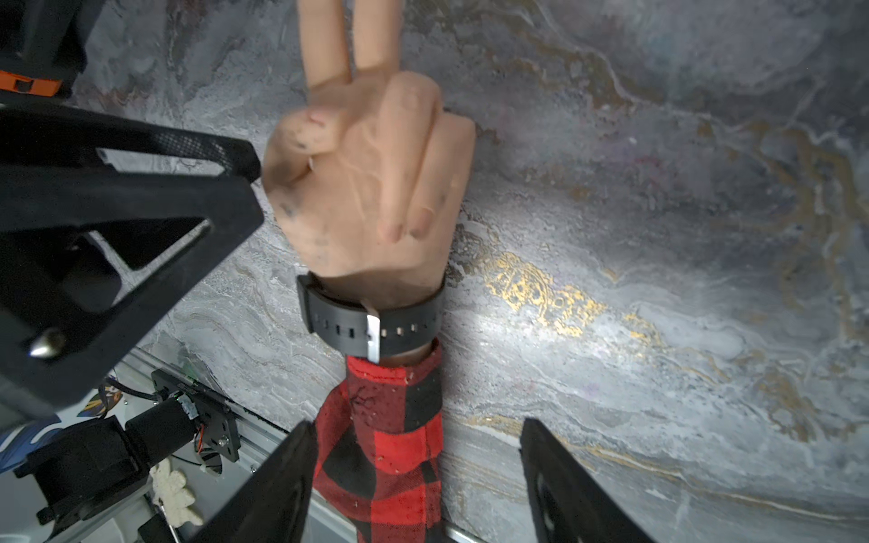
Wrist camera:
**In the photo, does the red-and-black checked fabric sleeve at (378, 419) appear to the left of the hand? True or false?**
true

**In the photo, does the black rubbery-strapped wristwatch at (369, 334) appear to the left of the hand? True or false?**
true

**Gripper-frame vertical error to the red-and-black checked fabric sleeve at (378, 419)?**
52 millimeters down.

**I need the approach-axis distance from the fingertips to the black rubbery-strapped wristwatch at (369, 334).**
About 39 millimeters.

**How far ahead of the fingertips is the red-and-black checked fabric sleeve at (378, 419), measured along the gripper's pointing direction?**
48 millimeters.

